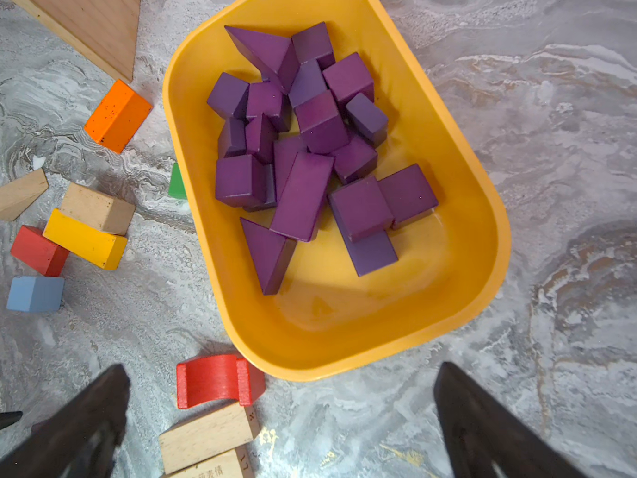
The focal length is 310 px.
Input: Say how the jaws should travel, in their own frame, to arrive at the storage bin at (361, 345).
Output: right 46 millimeters / down 54 millimeters / forward 59 millimeters
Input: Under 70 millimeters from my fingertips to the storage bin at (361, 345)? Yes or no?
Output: no
